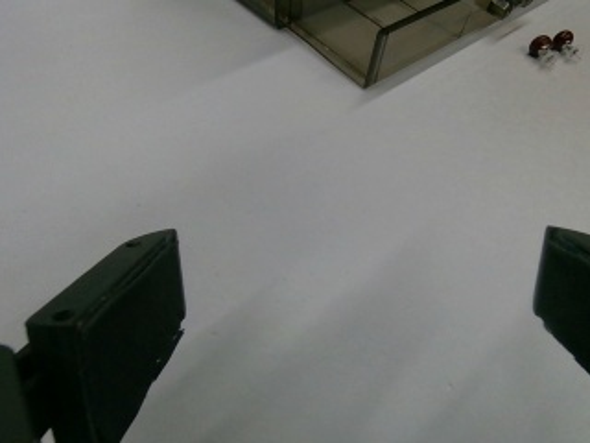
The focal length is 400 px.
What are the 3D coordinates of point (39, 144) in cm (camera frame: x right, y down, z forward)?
(-10.3, -3.1, 16.7)

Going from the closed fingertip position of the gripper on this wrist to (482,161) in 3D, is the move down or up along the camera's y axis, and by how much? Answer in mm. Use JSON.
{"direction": "up", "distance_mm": 34}

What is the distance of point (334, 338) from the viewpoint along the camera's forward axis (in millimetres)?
125

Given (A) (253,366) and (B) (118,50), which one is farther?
(B) (118,50)

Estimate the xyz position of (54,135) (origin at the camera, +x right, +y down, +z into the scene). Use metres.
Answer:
(-0.099, -0.035, 0.170)

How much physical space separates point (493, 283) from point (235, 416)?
0.096 m

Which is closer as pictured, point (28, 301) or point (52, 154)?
point (28, 301)

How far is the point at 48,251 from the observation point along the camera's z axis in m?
0.139

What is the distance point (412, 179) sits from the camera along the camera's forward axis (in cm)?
16.4

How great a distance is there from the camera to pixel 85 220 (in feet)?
0.481

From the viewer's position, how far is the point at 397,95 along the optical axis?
0.195 meters

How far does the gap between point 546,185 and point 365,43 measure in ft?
0.352

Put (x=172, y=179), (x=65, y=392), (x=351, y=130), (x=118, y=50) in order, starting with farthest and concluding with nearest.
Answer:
1. (x=118, y=50)
2. (x=351, y=130)
3. (x=172, y=179)
4. (x=65, y=392)

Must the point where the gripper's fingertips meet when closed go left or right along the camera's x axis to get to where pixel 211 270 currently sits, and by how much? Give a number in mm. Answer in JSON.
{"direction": "left", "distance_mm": 44}

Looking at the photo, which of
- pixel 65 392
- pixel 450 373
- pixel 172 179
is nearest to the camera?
pixel 65 392

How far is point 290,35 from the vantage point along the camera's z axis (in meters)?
0.218

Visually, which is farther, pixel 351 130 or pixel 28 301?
pixel 351 130

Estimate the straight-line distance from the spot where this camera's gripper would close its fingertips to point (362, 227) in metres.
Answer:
0.038

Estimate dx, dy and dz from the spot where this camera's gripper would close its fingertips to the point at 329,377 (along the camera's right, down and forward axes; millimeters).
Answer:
(-6, 39, 5)

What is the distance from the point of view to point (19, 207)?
0.489ft

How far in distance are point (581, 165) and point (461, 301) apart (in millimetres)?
98

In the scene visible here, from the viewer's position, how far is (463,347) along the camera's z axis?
0.124 metres

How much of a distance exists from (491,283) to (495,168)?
2.27 inches

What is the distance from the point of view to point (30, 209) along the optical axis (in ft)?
0.488

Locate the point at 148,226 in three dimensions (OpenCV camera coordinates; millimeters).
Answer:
(-52, 2, 146)

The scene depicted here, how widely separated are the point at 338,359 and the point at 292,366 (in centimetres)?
1.4

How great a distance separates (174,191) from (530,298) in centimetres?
13.5
